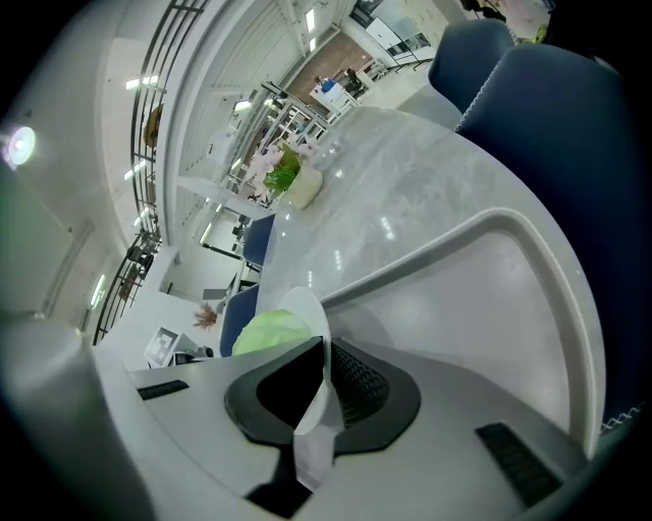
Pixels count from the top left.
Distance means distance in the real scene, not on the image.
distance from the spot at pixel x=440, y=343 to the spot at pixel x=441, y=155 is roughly 22.3 cm
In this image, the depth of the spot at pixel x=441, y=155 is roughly 15.0 cm.
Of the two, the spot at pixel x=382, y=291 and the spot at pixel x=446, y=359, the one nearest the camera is the spot at pixel x=446, y=359.
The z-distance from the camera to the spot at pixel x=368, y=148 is 29.8 cm.
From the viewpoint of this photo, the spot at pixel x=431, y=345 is 9.6 cm away.
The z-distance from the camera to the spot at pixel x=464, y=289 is 9.1 cm.
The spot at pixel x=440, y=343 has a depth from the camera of 9.2 cm.
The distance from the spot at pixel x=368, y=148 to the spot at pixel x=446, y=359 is 40.1 cm.
